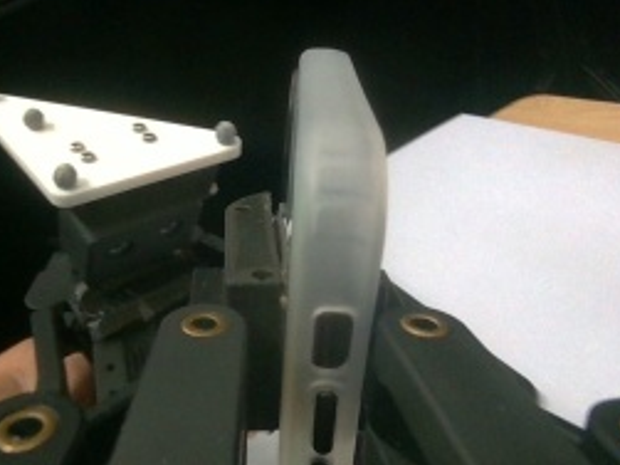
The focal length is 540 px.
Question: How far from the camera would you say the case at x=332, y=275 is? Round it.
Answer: 7 centimeters.

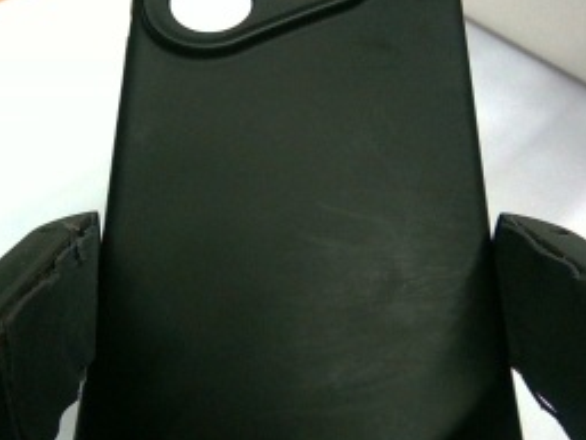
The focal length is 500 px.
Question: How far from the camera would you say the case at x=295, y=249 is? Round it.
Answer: 9 centimeters.

